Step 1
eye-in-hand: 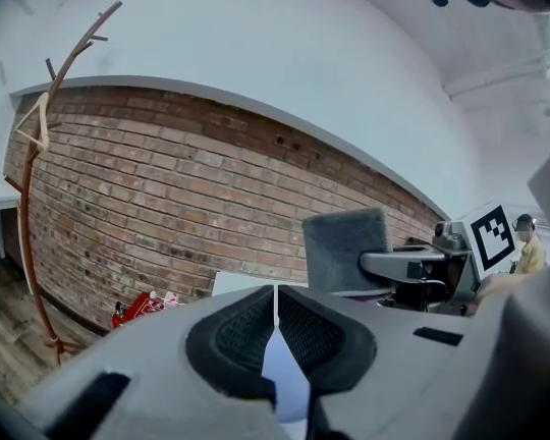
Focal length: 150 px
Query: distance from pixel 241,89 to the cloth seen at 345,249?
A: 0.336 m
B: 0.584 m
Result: B
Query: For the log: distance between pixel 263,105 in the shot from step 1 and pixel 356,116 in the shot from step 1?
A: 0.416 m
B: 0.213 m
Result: A
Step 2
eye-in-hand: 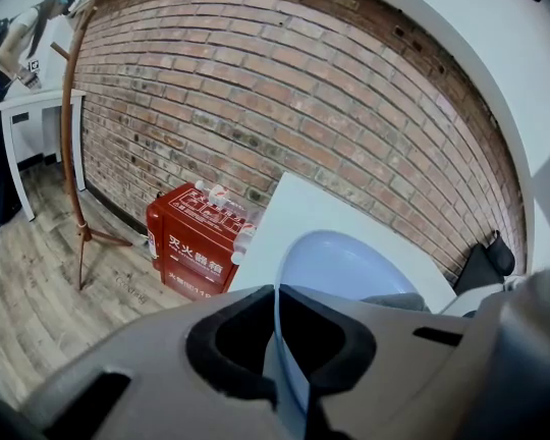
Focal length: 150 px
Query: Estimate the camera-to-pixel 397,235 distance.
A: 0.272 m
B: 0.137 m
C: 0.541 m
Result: C
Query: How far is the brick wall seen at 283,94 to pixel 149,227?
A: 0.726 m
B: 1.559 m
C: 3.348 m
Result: A
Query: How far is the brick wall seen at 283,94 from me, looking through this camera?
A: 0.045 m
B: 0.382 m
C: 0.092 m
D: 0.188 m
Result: B
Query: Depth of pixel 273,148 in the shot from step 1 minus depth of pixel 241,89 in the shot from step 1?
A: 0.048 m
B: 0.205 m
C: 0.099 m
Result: B
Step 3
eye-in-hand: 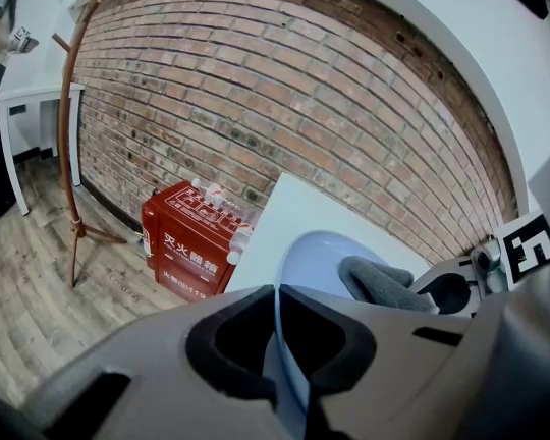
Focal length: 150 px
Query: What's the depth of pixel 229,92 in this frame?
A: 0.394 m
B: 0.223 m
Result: A
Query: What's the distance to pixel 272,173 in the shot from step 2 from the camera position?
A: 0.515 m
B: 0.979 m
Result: A
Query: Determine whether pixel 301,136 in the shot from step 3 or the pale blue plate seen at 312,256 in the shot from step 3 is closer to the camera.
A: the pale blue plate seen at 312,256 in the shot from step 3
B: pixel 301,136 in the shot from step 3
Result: A
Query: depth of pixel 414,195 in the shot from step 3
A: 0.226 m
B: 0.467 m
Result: B
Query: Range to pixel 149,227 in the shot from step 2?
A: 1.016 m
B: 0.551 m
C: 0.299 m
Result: B
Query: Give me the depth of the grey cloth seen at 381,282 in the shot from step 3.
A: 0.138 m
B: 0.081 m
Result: A
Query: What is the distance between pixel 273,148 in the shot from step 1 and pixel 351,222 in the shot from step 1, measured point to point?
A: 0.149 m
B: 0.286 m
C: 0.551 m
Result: C
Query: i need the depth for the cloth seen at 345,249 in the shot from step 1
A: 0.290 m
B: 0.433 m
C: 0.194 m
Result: C
